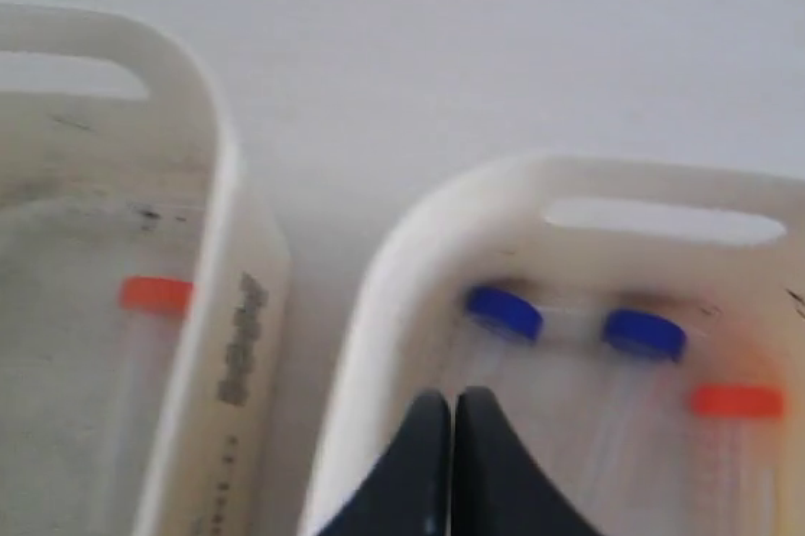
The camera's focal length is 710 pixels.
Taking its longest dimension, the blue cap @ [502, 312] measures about 1.4 in.
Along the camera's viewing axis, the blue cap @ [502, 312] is 11.8 in out.
